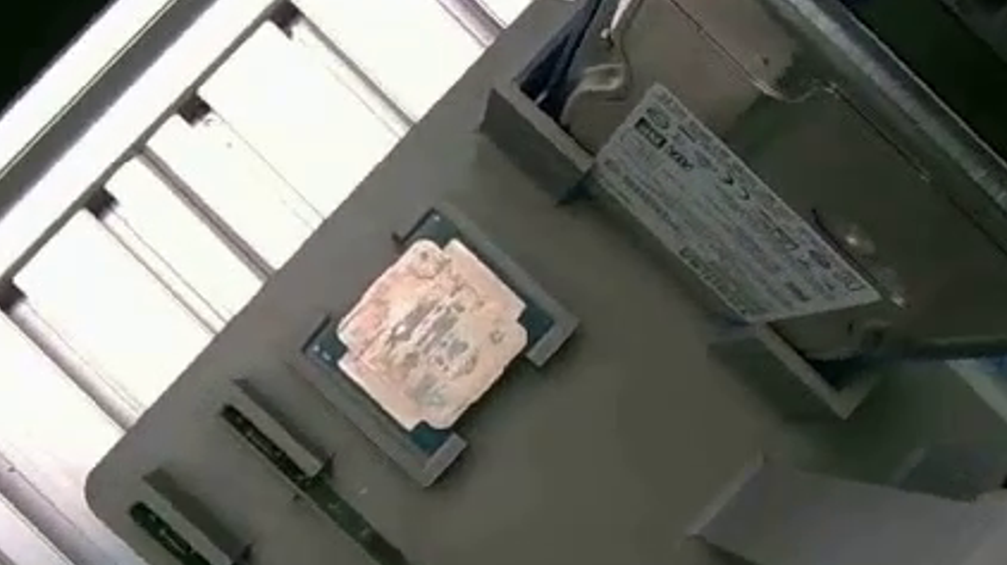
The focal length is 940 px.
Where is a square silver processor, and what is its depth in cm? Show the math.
Pixel: (435, 339)
Edge pixels: (372, 401), (491, 270)
Size in the image = sqrt((491 - 372)**2 + (401 - 270)**2) = 177 px
True size ~ 4.9 cm
Depth = focal length * true size / size in the image = 940 * 4.9 / 177 = 26.0 cm
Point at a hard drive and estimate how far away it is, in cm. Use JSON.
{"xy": [824, 179], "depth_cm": 16.5}
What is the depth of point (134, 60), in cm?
28.0
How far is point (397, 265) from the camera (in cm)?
26.2
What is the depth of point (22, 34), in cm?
109.1
